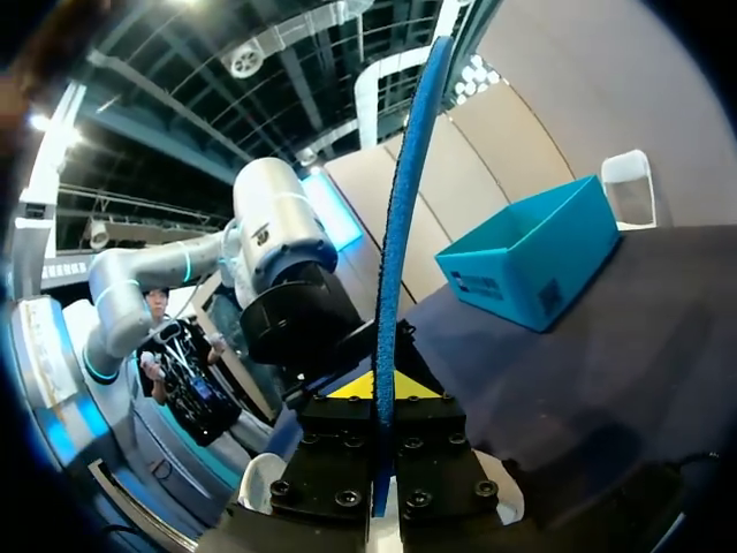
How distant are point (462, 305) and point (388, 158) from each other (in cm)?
191.6

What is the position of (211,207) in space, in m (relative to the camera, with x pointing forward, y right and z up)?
(4.394, -4.048, 1.757)

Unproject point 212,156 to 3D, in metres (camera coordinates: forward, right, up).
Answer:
(3.325, -3.339, 2.462)

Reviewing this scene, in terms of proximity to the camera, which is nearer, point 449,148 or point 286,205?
point 286,205

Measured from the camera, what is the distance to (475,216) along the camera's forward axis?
2.19 meters

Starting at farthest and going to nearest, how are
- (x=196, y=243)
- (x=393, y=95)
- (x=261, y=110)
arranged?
1. (x=393, y=95)
2. (x=261, y=110)
3. (x=196, y=243)

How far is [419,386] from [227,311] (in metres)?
2.65

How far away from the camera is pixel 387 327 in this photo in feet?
0.27

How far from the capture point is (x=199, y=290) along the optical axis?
2.19 metres

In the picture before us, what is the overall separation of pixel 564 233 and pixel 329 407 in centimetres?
38.5

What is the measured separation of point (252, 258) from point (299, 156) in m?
5.88

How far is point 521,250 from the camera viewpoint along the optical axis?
288mm

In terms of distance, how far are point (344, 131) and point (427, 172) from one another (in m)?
3.78

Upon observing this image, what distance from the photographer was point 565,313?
296 mm

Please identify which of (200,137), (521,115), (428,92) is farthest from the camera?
(200,137)

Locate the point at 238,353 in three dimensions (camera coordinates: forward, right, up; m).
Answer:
(2.193, -1.571, -0.750)

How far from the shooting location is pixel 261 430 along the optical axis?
3.444 feet

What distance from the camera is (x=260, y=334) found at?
128mm

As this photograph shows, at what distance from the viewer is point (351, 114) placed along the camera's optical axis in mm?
4480

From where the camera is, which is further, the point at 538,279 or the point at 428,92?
the point at 538,279

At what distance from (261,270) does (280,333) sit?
0.09 m

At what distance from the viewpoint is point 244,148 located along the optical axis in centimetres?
383.4

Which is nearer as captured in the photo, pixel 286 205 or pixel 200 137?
pixel 286 205
